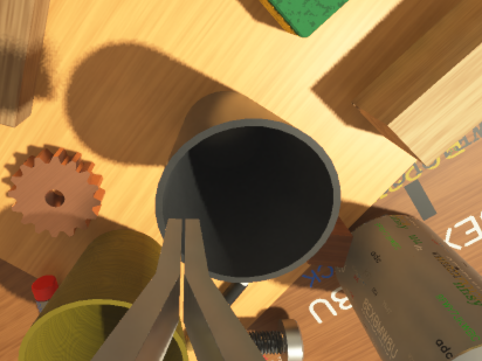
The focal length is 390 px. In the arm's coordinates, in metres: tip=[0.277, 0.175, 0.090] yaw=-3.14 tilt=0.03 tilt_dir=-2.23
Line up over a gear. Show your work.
Gear: pixel (52, 203)
Where the gripper would land: (182, 141)
Error right in the picture: about -0.082 m
Error up in the picture: about -0.052 m
Picture right, in the arm's axes = (cos(yaw), sin(yaw)) = (cos(-3.14), sin(-3.14)) = (-1.000, -0.002)
Picture up, in the arm's axes = (-sin(yaw), cos(yaw)) = (0.002, -1.000)
Move = error right * picture right + error up * picture up = -0.082 * (-1.000, -0.002) + (-0.052) * (0.002, -1.000) = (0.082, 0.052) m
New position = tip + move = (0.277, 0.175) + (0.082, 0.052) = (0.359, 0.227) m
Length of the move = sqrt(0.082^2 + 0.052^2) = 0.097 m
Already lined up (within 0.02 m)? 0.097 >= 0.02, so no
